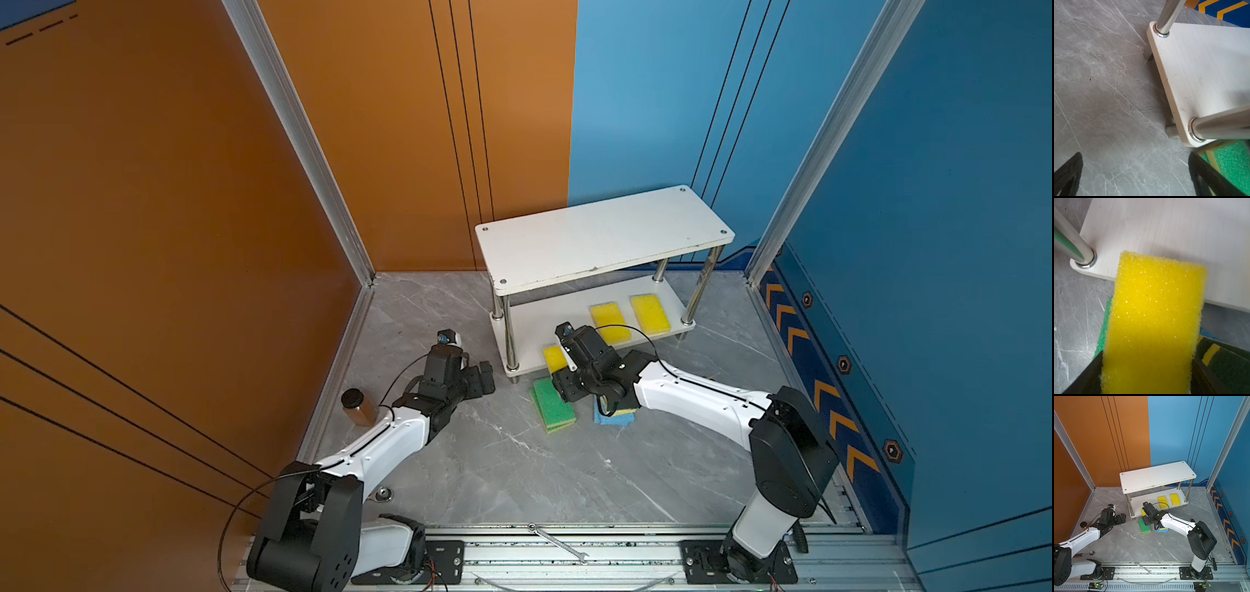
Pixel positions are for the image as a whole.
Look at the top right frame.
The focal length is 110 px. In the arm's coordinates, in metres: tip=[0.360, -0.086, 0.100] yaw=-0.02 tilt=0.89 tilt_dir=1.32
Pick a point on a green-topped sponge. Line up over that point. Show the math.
Green-topped sponge: pixel (1234, 162)
Where the gripper would land: (1120, 153)
Gap right in the image ~ 0.171 m
Gap up in the image ~ -0.015 m
Image right, in the arm's axes = (cos(yaw), sin(yaw)) = (cos(-0.02), sin(-0.02)) = (1.000, -0.020)
Image up, in the arm's axes = (-sin(yaw), cos(yaw)) = (0.020, 1.000)
Move = gap right * image right + gap up * image up = 0.171 * (1.000, -0.020) + (-0.015) * (0.020, 1.000) = (0.171, -0.018) m
Goal = tip + move = (0.360, -0.086) + (0.171, -0.018) = (0.531, -0.104) m
Length of the move = sqrt(0.171**2 + (-0.018)**2) = 0.172 m
Lined up before the move (within 0.02 m)? 0.172 >= 0.02, so no
